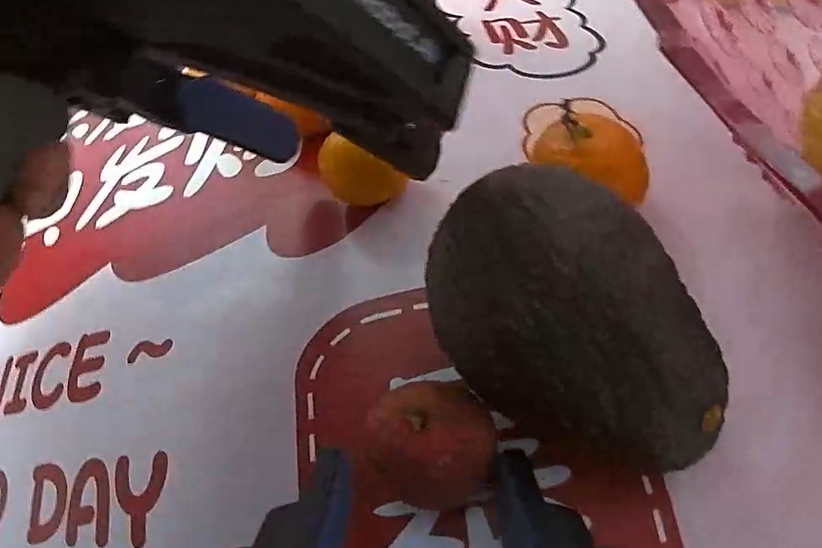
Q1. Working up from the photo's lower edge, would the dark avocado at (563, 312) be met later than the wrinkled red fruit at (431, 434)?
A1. yes

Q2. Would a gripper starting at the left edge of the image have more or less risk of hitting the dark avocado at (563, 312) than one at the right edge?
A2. less

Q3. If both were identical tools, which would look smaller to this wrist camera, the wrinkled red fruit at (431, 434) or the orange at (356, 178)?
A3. the orange

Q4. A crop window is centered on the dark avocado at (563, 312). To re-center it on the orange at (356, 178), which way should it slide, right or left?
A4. left

